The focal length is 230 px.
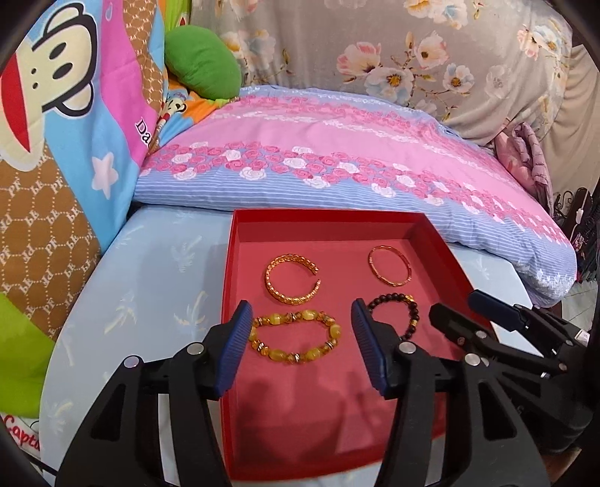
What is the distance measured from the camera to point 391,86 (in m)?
0.786

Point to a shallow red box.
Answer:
[240,240]

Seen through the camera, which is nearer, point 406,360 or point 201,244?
point 406,360

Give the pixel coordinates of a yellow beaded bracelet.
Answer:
(293, 335)

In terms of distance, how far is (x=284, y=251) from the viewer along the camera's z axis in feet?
0.869

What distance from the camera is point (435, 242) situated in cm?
25.2

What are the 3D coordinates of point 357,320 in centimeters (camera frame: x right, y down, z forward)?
(2.8, 3.8, 10.7)

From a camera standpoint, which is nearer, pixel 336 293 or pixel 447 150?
pixel 336 293

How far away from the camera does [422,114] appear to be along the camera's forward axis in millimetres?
779

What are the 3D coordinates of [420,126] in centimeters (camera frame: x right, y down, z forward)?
(45.7, -44.2, 70.8)

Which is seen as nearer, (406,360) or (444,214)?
(406,360)

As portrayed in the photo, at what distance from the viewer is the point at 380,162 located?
0.409 m

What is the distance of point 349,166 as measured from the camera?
37.2cm

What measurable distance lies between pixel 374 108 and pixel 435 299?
2.659 ft

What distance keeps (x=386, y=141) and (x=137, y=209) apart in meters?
0.564

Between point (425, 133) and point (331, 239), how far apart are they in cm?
67.6

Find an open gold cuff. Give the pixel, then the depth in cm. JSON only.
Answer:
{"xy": [291, 277], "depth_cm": 24.1}

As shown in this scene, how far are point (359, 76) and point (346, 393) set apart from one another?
3.469ft

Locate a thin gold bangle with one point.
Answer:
(390, 266)

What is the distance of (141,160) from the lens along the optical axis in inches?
11.46

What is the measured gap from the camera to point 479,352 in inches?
3.30
